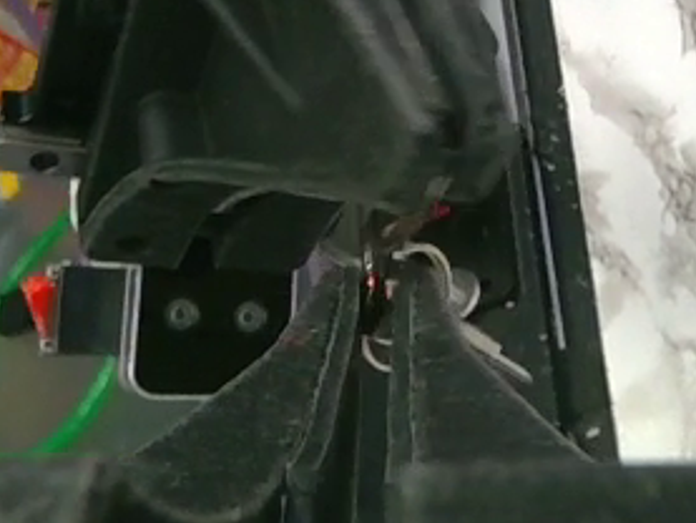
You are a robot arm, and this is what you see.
Say how far point 332,350 is from point 315,511. Measure in centimeters. Round it. Tell me briefly.
Answer: roughly 4 cm
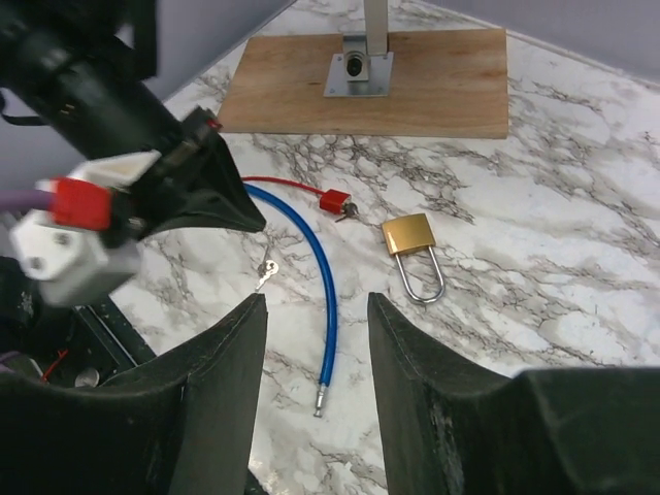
Say how far point 141,70 is from point 284,275. Measure in centimeters. Round it. Tell me briefly.
Answer: roughly 31 cm
